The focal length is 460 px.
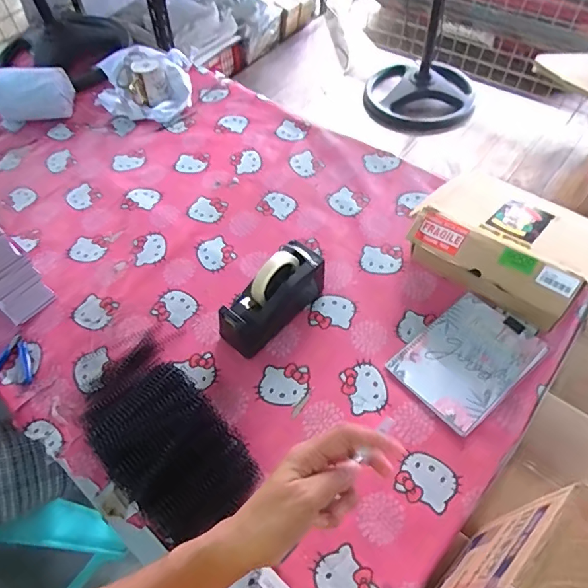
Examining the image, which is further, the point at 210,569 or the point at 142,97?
the point at 142,97

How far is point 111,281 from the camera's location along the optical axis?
3.003ft

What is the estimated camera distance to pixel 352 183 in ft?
3.519

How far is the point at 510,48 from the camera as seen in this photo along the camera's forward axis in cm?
193.5

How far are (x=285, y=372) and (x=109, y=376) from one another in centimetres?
31.4

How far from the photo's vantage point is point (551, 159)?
5.685 ft

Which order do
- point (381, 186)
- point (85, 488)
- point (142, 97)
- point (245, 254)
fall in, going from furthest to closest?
point (142, 97)
point (381, 186)
point (245, 254)
point (85, 488)

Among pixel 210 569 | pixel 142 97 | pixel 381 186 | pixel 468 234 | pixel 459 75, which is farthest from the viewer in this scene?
pixel 459 75

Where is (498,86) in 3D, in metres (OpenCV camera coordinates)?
(0.887, -0.904, 2.041)

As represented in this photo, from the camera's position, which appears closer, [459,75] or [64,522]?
[64,522]

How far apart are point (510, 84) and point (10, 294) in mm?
2099

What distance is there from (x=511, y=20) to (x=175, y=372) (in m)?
1.974

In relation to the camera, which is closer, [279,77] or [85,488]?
[85,488]

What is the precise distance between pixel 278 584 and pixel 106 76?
4.829ft

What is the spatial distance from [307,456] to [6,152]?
131.4 centimetres

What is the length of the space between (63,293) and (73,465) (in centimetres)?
35.9

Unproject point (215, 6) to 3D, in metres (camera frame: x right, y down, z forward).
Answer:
(-0.329, -1.196, 1.902)

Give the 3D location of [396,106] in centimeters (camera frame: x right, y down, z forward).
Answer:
(42.9, -78.9, 195.0)

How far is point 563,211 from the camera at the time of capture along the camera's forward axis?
85.5 cm

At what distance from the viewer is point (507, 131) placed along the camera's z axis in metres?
1.836

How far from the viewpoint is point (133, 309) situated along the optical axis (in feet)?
2.864

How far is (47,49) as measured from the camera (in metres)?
1.482

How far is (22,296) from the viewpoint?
33.03 inches
